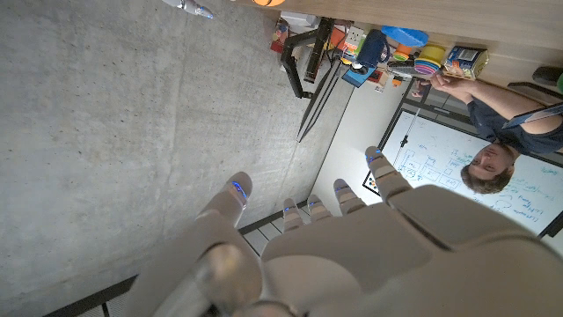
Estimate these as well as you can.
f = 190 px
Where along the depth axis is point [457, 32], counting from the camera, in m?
Somewhere near 0.437 metres.

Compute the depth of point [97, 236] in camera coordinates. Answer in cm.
Looks like 98.8 centimetres.

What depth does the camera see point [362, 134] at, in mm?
Looks like 2291 millimetres.

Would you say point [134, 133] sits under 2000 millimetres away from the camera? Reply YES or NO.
YES

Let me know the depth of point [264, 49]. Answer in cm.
Around 122.1 centimetres.

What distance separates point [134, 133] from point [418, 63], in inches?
~47.4 inches

